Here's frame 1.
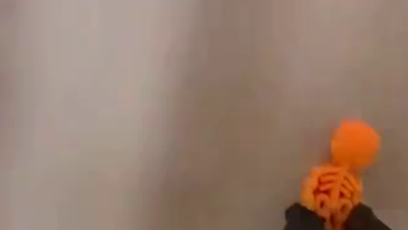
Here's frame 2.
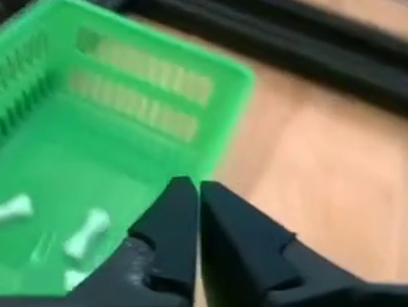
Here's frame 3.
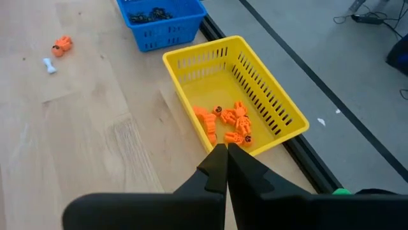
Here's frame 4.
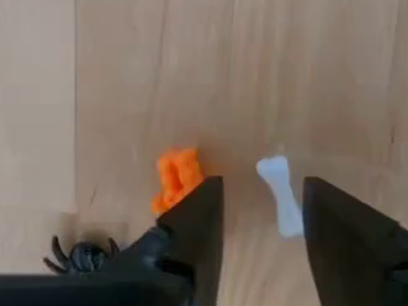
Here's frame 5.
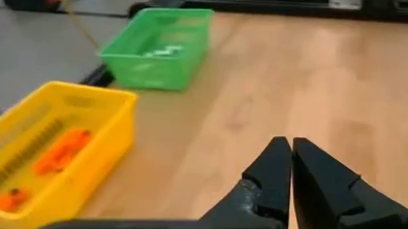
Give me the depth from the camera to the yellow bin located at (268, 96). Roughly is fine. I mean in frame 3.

Roughly 26 cm.

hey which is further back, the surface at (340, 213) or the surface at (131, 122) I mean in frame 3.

The surface at (131, 122) is further away.

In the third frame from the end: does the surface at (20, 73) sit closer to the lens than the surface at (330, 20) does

Yes.

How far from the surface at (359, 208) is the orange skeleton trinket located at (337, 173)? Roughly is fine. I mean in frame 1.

Best guess: 1 cm.

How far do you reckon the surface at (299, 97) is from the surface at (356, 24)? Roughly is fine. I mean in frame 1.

Best guess: 2 cm.

